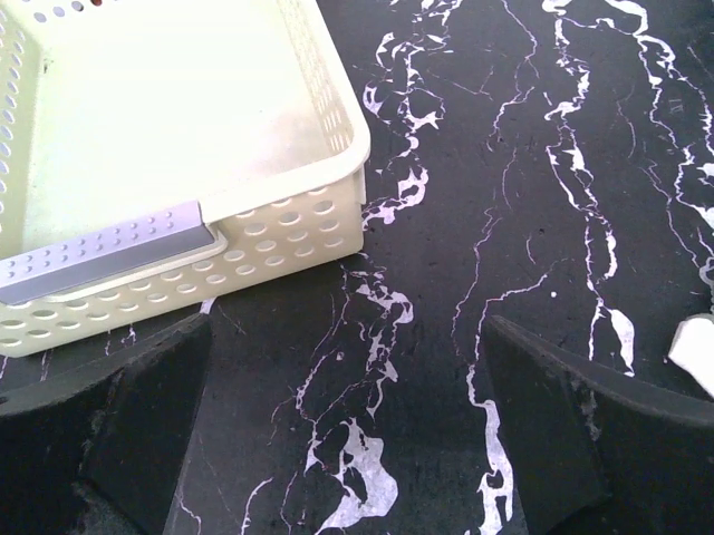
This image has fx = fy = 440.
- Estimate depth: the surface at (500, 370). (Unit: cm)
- 13.3 cm
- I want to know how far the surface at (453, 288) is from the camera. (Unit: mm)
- 215 mm
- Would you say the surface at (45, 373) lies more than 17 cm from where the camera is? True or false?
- True
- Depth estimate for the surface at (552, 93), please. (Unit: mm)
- 263 mm
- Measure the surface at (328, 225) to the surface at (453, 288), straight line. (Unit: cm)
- 7.2 cm
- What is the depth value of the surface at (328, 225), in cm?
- 18.6 cm
